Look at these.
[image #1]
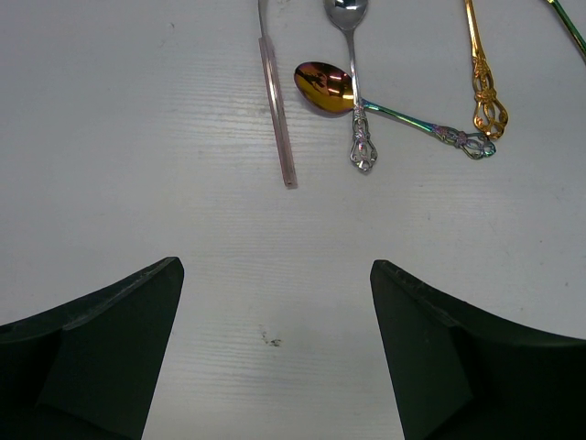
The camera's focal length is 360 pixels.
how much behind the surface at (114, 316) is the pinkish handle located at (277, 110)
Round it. 0.18 meters
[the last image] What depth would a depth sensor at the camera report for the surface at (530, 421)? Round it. 0.06 meters
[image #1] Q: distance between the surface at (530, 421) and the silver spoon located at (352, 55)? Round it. 0.27 meters
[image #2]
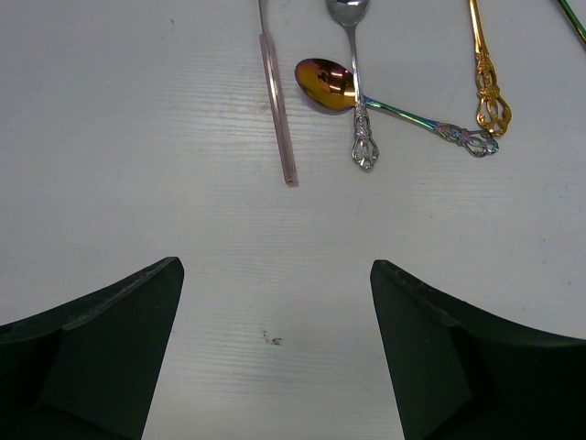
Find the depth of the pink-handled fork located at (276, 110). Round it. 0.28 meters
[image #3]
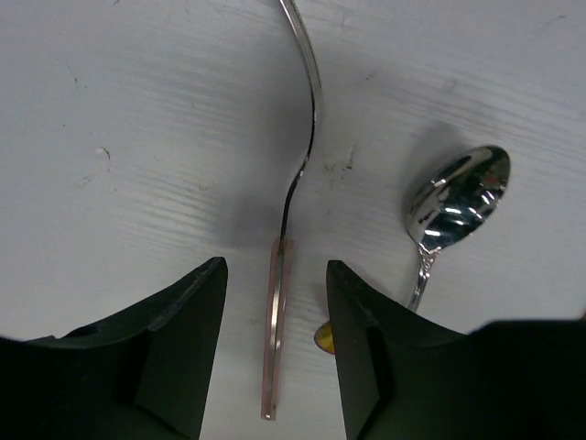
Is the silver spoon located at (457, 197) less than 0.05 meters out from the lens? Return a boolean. False
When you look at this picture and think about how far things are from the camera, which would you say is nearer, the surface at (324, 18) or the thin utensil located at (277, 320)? The surface at (324, 18)
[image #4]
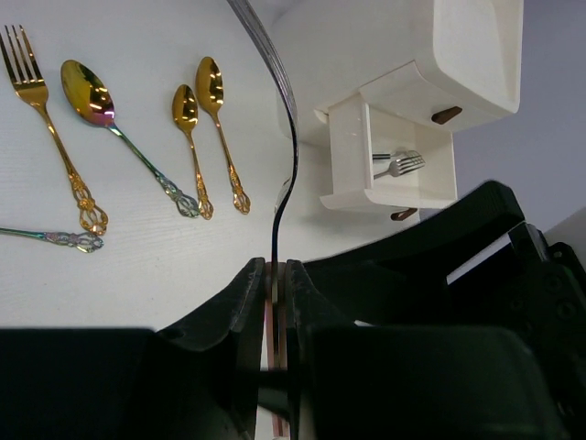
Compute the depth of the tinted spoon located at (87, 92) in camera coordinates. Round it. 0.35 meters
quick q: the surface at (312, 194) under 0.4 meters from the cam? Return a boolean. False
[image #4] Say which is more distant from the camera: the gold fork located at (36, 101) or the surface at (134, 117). The surface at (134, 117)
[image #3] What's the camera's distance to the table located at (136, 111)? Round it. 0.13 meters
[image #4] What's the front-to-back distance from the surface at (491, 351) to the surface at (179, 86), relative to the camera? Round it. 0.41 meters
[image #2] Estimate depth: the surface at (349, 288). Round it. 0.28 meters
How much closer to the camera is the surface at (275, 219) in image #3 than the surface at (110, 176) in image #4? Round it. 0.22 meters
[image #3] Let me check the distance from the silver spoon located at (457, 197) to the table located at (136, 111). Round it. 0.12 meters
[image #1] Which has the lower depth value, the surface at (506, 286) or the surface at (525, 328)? The surface at (525, 328)
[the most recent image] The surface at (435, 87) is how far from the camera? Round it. 0.42 meters
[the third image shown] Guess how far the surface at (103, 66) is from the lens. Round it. 0.12 meters
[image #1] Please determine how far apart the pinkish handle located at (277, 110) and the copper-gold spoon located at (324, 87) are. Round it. 0.04 meters
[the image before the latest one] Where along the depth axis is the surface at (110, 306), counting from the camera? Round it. 0.17 meters
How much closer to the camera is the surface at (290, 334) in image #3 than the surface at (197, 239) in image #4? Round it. 0.25 meters
